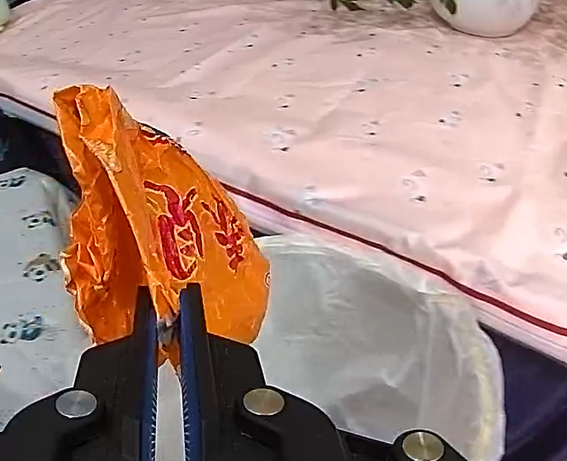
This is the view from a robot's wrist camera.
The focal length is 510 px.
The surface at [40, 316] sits 35.5 cm from the camera.
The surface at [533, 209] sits 35.4 cm from the camera.
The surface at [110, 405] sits 8.2 cm from the camera.
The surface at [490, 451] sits 24.4 cm from the camera.
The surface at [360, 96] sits 50.7 cm from the camera.
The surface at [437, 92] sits 50.1 cm from the camera.
